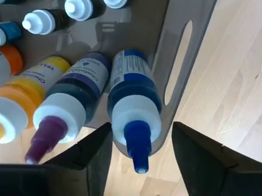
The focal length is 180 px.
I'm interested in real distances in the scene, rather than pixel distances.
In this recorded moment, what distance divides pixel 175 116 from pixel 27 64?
17.7 cm

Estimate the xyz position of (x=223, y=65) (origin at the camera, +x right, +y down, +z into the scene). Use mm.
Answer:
(93, -33, 183)

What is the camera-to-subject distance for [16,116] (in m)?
0.105

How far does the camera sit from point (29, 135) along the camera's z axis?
0.236 m

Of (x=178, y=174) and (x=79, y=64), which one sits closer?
(x=79, y=64)

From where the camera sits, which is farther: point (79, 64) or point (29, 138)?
point (29, 138)

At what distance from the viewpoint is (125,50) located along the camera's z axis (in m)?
0.173

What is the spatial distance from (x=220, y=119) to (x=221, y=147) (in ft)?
0.518

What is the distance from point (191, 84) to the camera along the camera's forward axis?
194mm

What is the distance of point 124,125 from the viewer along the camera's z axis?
0.093 metres

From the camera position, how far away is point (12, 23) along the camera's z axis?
0.516ft

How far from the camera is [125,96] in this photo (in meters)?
0.104

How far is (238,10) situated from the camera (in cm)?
16.0

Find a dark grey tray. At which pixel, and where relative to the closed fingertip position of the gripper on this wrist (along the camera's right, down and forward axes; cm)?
[163,32], offset (2.6, -8.2, 5.9)

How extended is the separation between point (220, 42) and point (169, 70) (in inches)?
2.08

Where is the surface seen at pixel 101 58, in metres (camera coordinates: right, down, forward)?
(-0.028, -0.037, 0.164)

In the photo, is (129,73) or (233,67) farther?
(233,67)

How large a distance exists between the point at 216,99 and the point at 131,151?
6.10 inches
